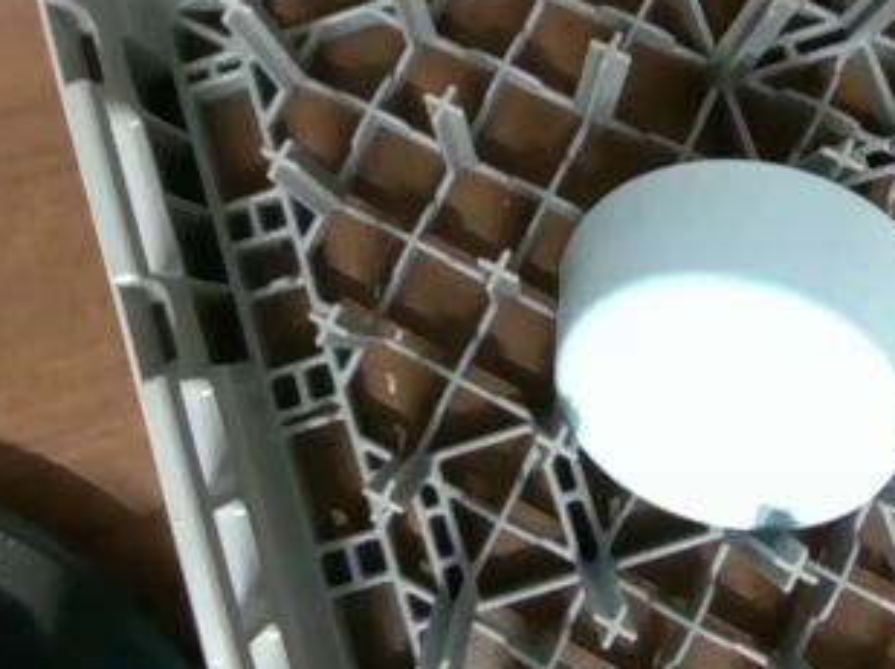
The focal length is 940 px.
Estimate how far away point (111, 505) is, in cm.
37.2
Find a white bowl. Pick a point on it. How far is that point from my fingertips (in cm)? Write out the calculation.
Where the fingertips would meet: pixel (441, 569), depth: about 9.5 cm
White bowl: pixel (751, 340), depth: about 24.9 cm
Forward = object depth - fingertip depth = 24.9 - 9.5 = 15.4 cm
Right of the fingertips: about 8.2 cm
Down from the fingertips: about -0.4 cm
Straight-line distance = sqrt(forward^2 + right^2 + down^2) = sqrt(15.4^2 + 8.2^2 + (-0.4)^2) = 17.5 cm
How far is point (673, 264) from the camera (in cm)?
25.6
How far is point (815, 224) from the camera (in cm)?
25.1
